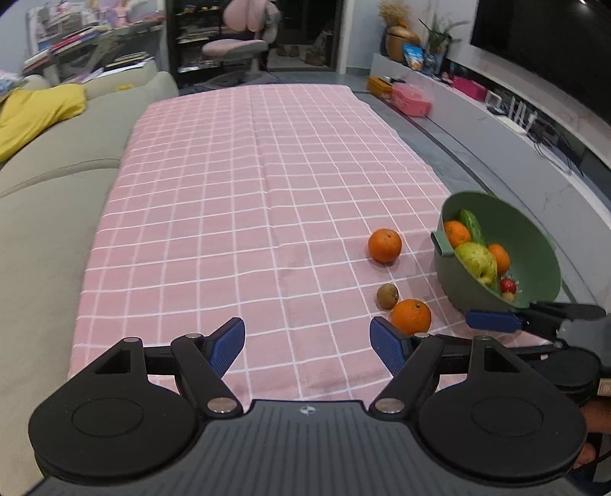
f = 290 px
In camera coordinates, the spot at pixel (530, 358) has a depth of 0.130 m.
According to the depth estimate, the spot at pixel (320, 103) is 0.735 m from the camera.
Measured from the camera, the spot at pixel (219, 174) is 0.467 m away.
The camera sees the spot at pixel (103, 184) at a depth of 0.467 m.
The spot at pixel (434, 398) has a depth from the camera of 0.059 m.
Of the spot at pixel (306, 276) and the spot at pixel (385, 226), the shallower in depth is the spot at pixel (306, 276).
